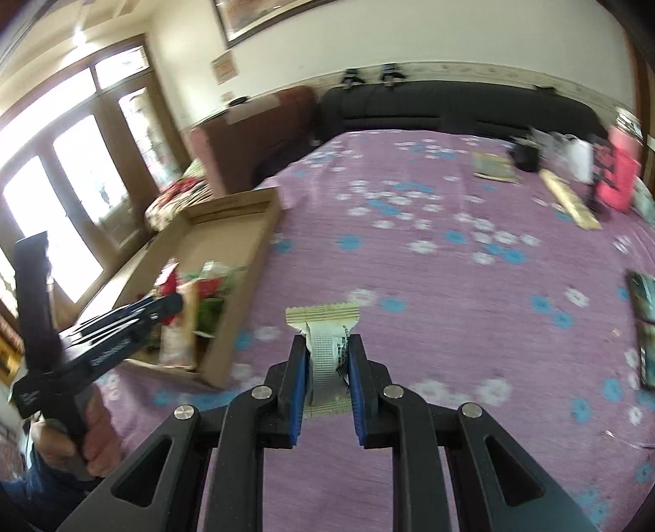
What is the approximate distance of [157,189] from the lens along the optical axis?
2.54m

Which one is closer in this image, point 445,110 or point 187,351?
point 187,351

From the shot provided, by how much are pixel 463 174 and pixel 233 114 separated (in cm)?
127.8

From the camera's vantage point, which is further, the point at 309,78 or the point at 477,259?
the point at 309,78

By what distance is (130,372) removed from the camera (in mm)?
219

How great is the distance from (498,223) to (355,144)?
420 mm

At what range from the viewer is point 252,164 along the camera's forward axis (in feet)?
4.53

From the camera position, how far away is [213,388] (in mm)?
189

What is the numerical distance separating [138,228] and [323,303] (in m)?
3.17

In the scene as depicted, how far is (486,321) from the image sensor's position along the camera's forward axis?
186mm

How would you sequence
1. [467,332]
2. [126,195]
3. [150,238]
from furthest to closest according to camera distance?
[150,238] > [126,195] > [467,332]

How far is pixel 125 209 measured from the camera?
7.331 feet

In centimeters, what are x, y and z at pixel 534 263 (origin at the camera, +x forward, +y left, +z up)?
(21.1, -22.3, 0.6)

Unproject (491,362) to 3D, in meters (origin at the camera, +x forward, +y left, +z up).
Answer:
(0.160, -0.128, -0.073)

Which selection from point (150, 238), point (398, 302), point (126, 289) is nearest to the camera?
point (398, 302)

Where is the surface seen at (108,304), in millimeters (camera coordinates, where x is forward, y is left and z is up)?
(1777, 2094, -339)

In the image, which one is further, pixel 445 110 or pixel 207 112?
pixel 207 112

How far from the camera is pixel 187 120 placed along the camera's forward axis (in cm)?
247.8

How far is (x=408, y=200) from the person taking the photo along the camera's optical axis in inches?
13.46

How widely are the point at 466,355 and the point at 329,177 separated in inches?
15.04

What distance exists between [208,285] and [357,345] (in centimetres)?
19.6

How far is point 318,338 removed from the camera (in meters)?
0.11
